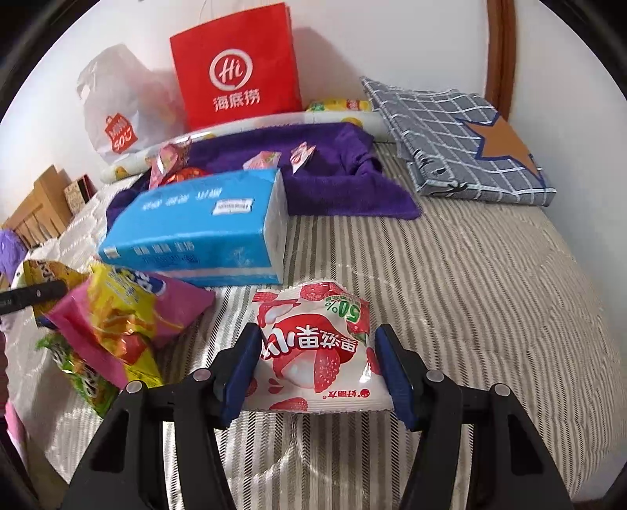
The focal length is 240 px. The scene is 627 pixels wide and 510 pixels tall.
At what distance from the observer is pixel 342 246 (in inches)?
7.88

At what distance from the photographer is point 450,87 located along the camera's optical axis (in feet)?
1.266

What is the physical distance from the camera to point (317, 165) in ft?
0.956

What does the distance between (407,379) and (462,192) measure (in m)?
0.238

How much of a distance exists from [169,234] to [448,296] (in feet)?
0.657

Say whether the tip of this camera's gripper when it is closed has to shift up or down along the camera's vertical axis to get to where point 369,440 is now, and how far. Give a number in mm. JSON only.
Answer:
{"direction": "down", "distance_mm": 56}

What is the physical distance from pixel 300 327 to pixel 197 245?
8.8 centimetres

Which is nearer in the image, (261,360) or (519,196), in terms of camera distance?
(261,360)

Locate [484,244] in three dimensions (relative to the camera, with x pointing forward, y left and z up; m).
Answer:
(0.192, -0.161, 0.022)

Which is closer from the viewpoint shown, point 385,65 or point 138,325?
point 138,325

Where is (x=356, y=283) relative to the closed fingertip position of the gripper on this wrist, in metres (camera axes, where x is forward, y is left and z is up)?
(0.044, -0.027, 0.025)

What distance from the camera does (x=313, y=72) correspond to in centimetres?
39.6

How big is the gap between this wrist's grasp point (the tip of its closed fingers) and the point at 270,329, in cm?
3.5

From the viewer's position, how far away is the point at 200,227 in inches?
5.39

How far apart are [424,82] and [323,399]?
0.611 m

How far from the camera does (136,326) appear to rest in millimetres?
104

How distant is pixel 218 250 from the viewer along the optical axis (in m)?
0.143

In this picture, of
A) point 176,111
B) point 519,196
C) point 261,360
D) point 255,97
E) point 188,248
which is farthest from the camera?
point 176,111

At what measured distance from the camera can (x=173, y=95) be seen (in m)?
0.366

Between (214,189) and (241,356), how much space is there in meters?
0.129

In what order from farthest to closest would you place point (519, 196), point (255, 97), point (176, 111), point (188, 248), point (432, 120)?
point (176, 111), point (255, 97), point (432, 120), point (519, 196), point (188, 248)

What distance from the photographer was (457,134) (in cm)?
29.5

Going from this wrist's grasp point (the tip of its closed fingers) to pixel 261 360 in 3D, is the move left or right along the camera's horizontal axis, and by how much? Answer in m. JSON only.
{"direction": "left", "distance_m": 0.025}

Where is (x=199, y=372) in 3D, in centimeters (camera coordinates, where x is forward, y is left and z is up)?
(7.4, 4.3, -3.8)

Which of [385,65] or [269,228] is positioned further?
[385,65]

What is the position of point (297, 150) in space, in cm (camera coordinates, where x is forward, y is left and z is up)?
(26.8, 2.5, 14.1)

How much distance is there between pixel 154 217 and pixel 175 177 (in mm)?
167
